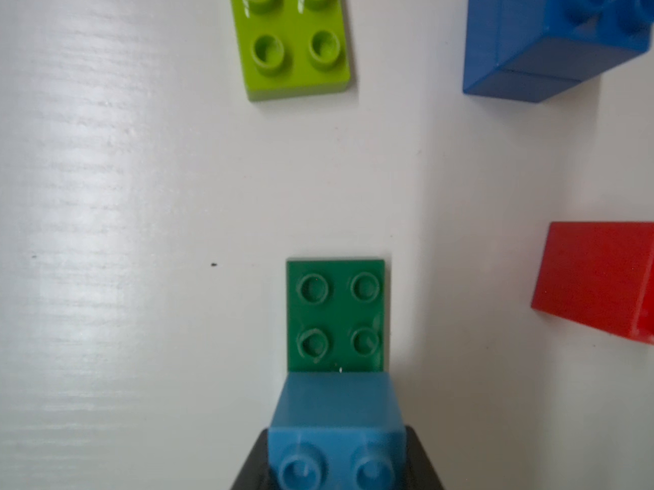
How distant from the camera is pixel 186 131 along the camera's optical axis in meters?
0.104

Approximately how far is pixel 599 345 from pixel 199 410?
0.153 metres

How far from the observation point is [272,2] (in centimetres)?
9.6

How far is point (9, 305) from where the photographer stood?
98 mm

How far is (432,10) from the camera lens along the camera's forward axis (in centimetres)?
11.5

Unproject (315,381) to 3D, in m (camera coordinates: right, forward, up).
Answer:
(-0.003, 0.095, -0.036)

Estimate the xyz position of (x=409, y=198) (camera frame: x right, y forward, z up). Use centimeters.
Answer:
(2.8, 11.7, 1.5)

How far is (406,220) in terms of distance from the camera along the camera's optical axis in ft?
0.385

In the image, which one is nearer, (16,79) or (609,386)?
(16,79)

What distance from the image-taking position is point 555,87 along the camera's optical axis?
107 millimetres

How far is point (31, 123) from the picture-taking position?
9.7cm

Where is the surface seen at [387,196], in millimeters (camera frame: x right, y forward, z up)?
(21, 116, 15)

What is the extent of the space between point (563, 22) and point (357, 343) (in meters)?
0.091

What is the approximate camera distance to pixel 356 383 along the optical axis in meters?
0.095

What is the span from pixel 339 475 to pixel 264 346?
48 mm

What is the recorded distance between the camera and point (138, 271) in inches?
4.06

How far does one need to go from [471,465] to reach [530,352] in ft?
0.154

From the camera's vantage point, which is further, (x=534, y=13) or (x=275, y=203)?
(x=275, y=203)

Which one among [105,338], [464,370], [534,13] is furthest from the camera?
[464,370]

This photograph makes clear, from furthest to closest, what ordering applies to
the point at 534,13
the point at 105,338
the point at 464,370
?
the point at 464,370, the point at 105,338, the point at 534,13

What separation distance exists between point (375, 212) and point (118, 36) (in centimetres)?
9.0

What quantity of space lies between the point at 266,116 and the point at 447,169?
63mm
